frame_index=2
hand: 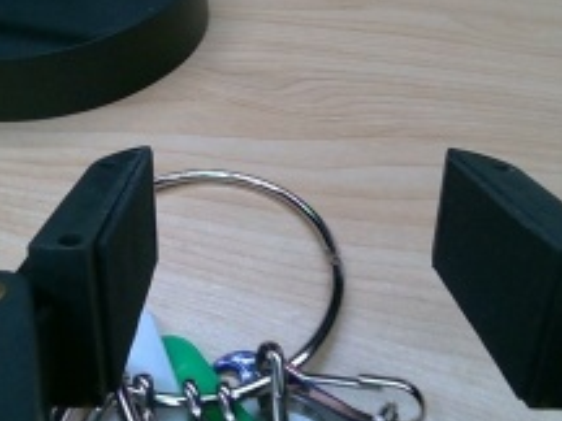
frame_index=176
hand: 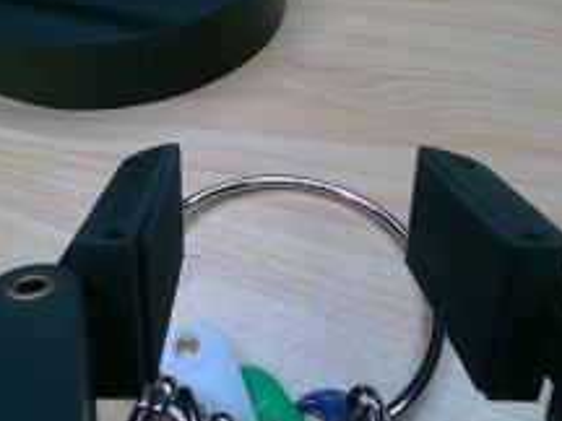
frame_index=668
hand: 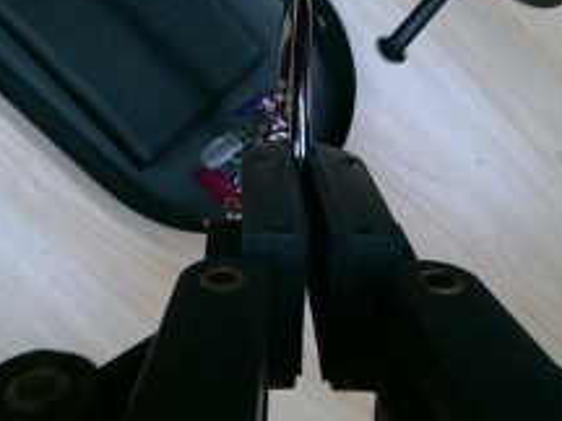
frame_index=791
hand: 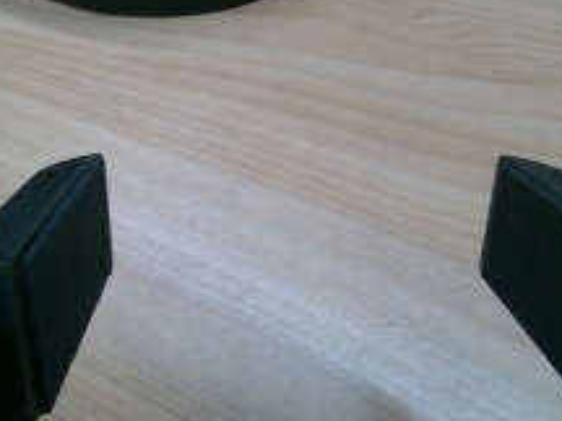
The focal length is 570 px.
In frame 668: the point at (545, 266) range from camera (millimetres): 368
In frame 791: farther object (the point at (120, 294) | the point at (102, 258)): point at (120, 294)
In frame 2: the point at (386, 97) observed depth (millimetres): 233
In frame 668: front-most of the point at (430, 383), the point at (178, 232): point at (430, 383)
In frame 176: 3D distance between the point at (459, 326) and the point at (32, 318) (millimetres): 60
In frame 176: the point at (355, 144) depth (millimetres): 198
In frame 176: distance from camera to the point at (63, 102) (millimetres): 211
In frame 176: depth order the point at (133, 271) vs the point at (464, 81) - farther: point at (464, 81)
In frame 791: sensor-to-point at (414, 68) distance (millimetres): 196
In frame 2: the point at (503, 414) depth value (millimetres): 145
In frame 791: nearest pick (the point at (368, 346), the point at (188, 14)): point at (368, 346)
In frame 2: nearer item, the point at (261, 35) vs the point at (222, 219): point at (222, 219)
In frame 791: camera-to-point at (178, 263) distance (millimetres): 144
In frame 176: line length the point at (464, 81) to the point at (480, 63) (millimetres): 15
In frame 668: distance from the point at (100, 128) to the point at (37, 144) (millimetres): 38
